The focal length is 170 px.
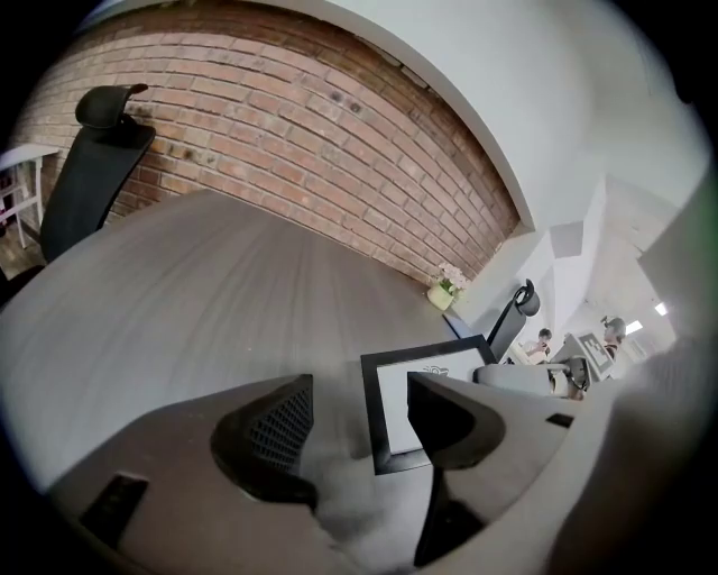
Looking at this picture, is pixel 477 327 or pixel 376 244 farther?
pixel 477 327

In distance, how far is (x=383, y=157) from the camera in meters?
0.508

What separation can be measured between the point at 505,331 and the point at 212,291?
1.155 metres

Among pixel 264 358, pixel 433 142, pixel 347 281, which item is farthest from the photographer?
pixel 433 142

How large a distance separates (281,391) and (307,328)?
176 millimetres

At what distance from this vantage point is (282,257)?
1.127ft

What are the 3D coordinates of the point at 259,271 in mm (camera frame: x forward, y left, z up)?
(269, 177, 29)

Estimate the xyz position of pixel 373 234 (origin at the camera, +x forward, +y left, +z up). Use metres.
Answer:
(0.670, -0.051, 0.219)

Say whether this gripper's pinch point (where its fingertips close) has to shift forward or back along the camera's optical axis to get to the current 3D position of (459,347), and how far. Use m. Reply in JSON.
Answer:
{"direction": "forward", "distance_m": 0.055}

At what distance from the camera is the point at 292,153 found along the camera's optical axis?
1.440ft

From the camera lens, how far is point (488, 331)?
3.244ft

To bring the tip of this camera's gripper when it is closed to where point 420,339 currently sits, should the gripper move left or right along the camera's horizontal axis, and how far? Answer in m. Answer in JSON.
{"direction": "right", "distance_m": 0.136}

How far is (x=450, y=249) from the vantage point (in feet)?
2.637

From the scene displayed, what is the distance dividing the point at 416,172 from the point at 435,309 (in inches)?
21.75

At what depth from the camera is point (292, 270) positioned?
32.9cm

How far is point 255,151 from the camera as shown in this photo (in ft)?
1.316

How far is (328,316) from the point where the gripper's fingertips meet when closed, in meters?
0.181

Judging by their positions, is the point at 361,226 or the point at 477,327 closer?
the point at 361,226

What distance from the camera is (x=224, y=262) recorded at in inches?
9.21

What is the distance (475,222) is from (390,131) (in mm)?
599

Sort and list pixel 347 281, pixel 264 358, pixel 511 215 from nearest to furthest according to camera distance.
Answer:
pixel 264 358
pixel 347 281
pixel 511 215

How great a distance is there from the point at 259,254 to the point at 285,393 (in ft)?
1.041

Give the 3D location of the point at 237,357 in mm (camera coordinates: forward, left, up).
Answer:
(145, 128, -73)

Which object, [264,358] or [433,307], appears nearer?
[264,358]

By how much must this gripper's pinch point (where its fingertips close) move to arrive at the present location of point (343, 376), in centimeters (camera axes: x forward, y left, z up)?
(9.1, 2.9, -6.1)

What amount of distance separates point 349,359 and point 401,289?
424mm

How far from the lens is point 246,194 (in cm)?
47.1
